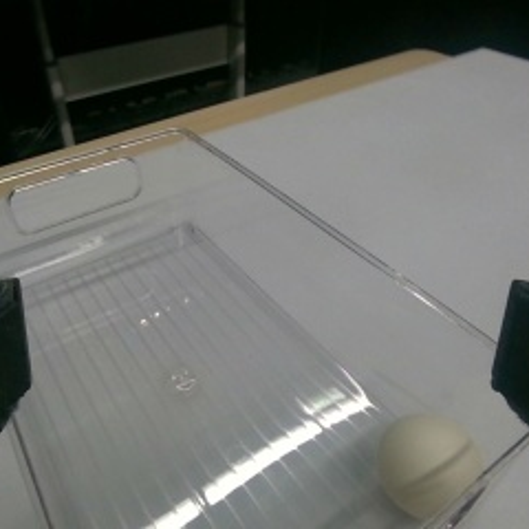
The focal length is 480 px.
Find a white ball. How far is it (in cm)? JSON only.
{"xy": [430, 466], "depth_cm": 17.6}
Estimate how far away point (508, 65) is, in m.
0.62
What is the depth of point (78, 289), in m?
0.32
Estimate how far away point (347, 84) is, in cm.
63.2
